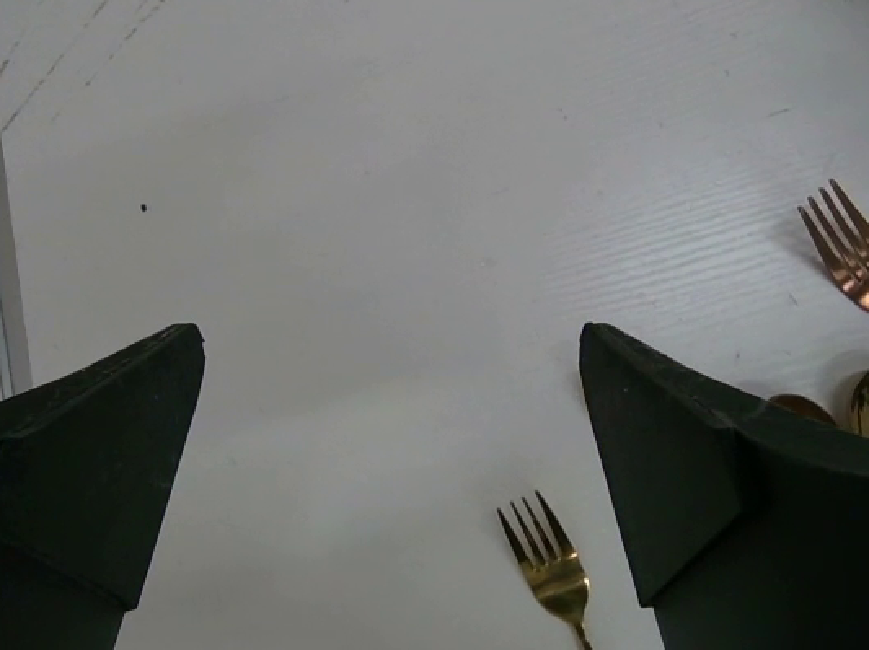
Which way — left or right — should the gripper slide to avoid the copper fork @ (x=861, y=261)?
Left.
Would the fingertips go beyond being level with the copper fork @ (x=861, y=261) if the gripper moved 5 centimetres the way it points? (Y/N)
N.
